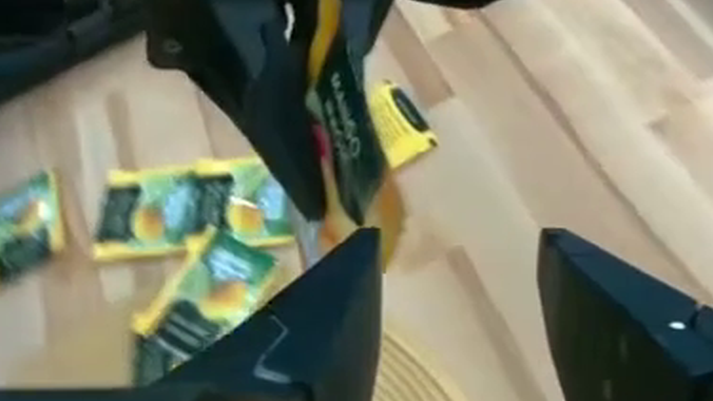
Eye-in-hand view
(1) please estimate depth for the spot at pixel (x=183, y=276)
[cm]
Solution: 39.8
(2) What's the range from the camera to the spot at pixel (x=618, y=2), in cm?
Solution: 39.7
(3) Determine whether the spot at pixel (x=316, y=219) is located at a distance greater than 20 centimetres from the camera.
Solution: nope
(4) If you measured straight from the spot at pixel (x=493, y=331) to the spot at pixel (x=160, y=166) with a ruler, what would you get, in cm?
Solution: 26.1
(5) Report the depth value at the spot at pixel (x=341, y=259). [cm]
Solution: 9.3
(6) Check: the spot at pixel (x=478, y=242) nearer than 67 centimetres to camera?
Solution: yep
